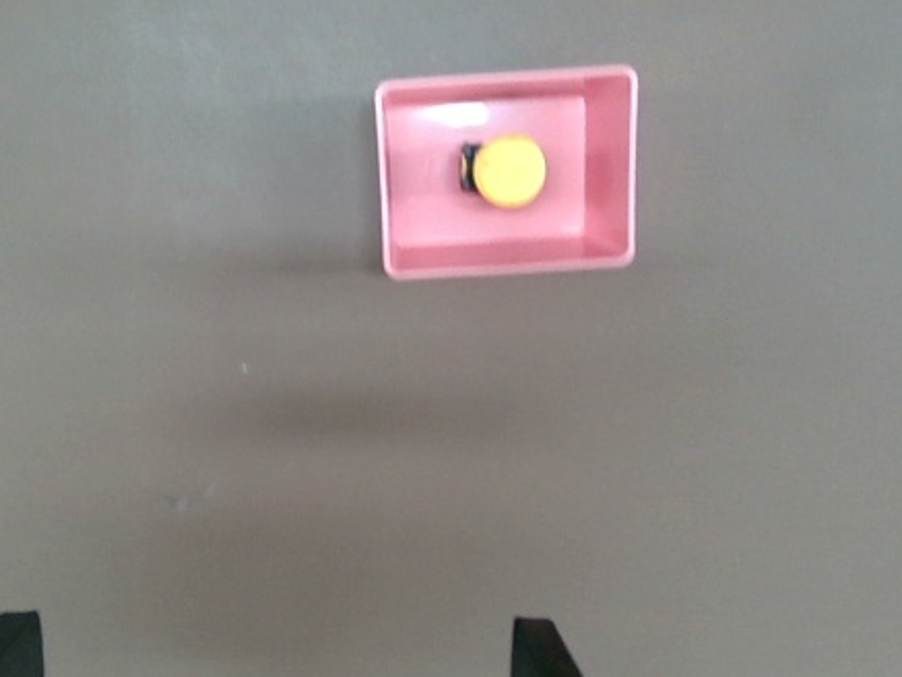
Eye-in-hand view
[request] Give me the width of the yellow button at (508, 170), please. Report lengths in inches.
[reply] About 1.6 in across.
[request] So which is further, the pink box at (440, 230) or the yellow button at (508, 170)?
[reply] I'd go with the pink box.
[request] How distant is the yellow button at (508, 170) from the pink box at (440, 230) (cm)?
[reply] Around 9.2 cm, point to point.
